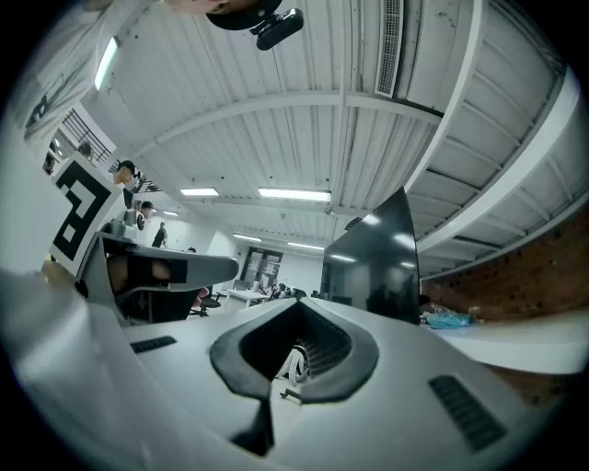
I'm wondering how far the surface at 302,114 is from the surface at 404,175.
1.6 metres
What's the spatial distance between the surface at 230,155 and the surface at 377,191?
2.5 metres
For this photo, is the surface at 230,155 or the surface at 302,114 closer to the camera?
The surface at 302,114
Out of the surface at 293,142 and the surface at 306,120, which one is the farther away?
The surface at 293,142
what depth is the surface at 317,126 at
1.4 metres
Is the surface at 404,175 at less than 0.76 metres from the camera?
No
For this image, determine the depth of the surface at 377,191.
2.1 metres
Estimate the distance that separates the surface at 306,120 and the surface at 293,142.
0.4 metres
